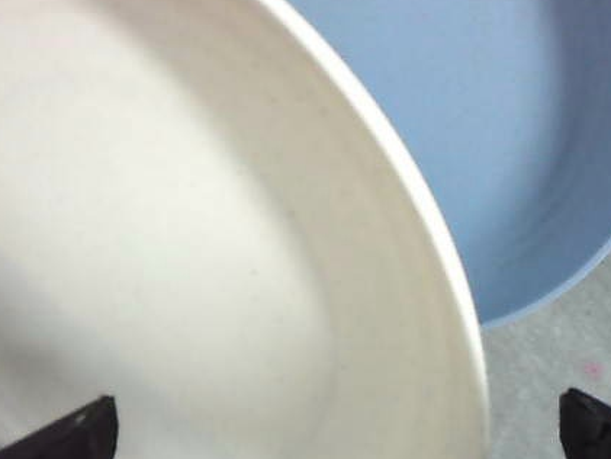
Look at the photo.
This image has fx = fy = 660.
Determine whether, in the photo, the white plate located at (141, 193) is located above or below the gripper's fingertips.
above
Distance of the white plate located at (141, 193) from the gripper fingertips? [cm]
7.7 centimeters
